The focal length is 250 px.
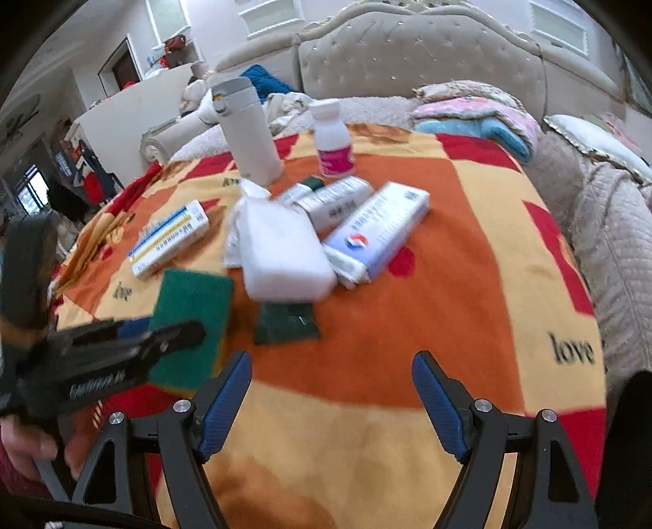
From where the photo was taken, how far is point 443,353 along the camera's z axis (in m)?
0.15

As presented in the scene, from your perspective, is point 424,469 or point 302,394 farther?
point 302,394

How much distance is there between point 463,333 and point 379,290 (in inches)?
2.83

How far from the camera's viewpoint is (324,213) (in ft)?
0.76

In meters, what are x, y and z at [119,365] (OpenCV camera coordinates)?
(-0.100, 0.037, 0.086)

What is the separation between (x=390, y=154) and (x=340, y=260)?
240 mm

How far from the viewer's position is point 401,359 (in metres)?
0.16

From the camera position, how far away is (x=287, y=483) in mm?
119

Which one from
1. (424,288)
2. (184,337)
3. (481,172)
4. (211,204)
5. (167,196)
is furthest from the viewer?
(167,196)

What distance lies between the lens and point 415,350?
15.7 centimetres

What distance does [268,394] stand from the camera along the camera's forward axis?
6.27 inches

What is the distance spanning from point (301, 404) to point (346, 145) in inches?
11.45

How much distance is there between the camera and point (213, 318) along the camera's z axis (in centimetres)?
17.3

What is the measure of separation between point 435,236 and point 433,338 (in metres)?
0.10

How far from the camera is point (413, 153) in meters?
0.33

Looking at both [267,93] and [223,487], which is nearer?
[223,487]

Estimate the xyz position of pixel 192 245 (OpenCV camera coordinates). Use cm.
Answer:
(-17.4, -5.6, 28.6)

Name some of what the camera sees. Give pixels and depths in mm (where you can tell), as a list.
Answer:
- blue-white box [379, 228]: 206 mm
- black round bin [630, 448]
- blanket [408, 326]: 169 mm
